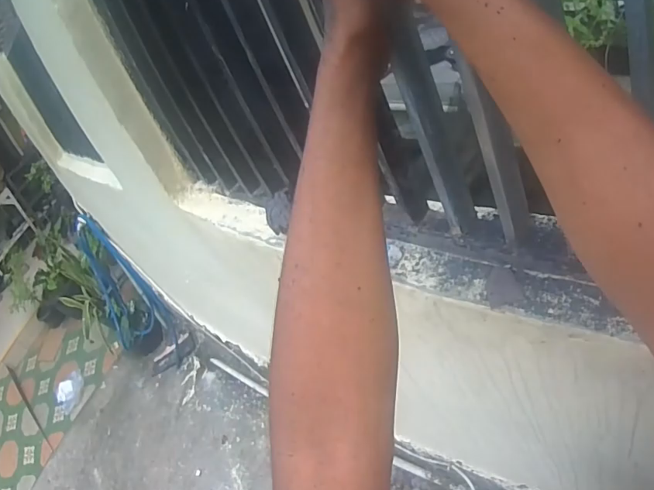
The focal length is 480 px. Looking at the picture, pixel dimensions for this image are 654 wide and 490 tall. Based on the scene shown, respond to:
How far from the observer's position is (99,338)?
10.304ft

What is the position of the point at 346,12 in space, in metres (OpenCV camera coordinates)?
(0.005, -0.153, 0.291)

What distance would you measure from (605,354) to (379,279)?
0.812ft

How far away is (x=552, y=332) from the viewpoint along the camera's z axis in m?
0.408

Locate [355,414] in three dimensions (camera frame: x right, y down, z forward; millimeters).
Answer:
(13, 98, 268)

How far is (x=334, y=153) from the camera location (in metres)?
0.300

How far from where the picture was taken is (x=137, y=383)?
9.437 ft

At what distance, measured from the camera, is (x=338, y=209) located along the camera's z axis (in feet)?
0.965

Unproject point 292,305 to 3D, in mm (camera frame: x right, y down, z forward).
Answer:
(-21, 36, 289)

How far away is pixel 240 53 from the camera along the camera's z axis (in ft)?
1.677

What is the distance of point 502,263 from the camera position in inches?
18.48

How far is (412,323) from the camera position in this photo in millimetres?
578

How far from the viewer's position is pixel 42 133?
212.0 cm
